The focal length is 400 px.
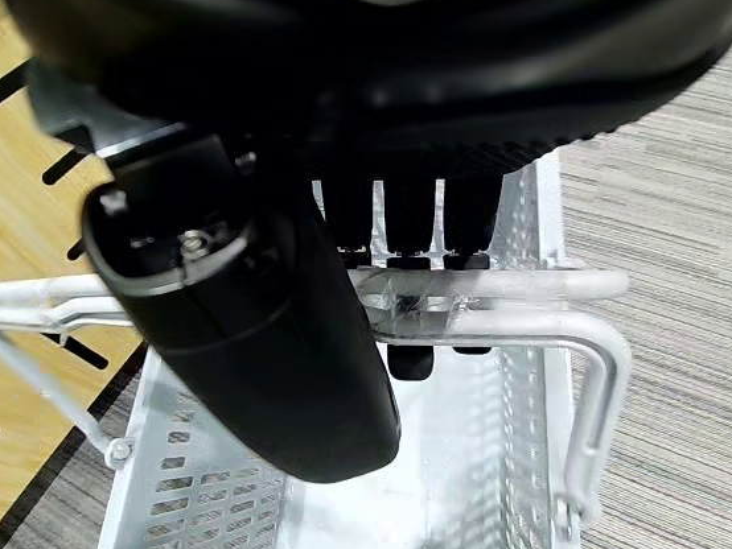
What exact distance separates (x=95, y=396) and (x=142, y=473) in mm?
426

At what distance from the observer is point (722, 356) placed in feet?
1.988

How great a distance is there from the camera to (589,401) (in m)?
0.115

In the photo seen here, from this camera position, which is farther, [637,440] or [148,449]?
[637,440]

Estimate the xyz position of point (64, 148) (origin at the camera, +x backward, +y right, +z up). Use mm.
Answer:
(-465, -338, 140)

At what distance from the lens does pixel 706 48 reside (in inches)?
2.12

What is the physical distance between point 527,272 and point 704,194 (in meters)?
0.990

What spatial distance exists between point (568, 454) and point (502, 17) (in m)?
0.146

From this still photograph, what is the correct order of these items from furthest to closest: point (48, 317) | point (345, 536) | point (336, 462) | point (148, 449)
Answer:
point (345, 536)
point (148, 449)
point (48, 317)
point (336, 462)

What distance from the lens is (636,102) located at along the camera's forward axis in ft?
0.186

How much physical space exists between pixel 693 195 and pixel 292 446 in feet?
3.394

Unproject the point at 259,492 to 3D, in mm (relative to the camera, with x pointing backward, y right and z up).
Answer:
(-349, -96, -198)

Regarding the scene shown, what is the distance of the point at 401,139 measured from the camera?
0.187 feet

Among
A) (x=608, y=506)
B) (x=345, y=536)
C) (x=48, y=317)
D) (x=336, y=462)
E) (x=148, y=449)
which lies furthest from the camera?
(x=608, y=506)

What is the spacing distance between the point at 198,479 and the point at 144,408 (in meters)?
0.075

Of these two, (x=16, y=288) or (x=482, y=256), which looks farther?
(x=16, y=288)

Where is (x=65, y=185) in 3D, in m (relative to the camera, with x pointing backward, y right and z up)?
(-0.476, -0.347, 0.102)

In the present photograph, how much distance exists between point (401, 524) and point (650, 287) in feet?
2.023

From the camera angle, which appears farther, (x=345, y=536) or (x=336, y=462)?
(x=345, y=536)

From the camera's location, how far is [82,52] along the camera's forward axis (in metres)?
0.047

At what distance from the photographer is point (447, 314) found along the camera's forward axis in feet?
0.307

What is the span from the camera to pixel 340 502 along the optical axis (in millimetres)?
391

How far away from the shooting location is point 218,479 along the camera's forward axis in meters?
0.302
